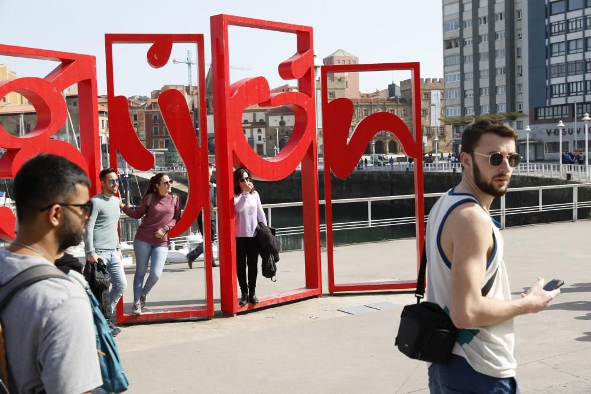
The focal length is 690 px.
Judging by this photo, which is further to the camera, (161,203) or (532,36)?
(532,36)

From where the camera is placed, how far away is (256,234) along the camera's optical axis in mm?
7500

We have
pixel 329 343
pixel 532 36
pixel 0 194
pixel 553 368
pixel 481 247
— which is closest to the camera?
pixel 481 247

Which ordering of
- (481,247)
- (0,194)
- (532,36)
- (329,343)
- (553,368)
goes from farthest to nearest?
(532,36), (0,194), (329,343), (553,368), (481,247)

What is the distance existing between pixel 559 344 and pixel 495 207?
129 ft

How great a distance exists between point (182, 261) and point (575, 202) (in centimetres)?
953

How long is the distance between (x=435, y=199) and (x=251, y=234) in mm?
39266

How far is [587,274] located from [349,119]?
3.85 m

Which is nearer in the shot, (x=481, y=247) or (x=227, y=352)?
(x=481, y=247)

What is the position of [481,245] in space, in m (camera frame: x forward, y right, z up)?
(2.32, 0.62, -0.16)

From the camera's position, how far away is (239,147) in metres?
7.23

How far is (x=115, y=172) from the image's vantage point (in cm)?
654

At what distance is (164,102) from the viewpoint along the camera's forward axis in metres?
6.90

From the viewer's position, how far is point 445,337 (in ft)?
7.97

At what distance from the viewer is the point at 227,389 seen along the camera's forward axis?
16.0ft

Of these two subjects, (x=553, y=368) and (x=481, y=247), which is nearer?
(x=481, y=247)

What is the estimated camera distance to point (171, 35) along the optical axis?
686cm

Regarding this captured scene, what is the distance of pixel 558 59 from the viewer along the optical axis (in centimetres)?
6962

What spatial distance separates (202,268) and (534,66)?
224 feet

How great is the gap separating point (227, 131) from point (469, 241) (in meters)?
4.94

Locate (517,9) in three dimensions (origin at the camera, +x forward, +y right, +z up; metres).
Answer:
(78.19, 24.98, 21.09)

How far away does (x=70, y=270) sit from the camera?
2.33 m

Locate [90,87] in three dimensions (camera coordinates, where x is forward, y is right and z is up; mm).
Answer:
(6832, -2020, 1075)
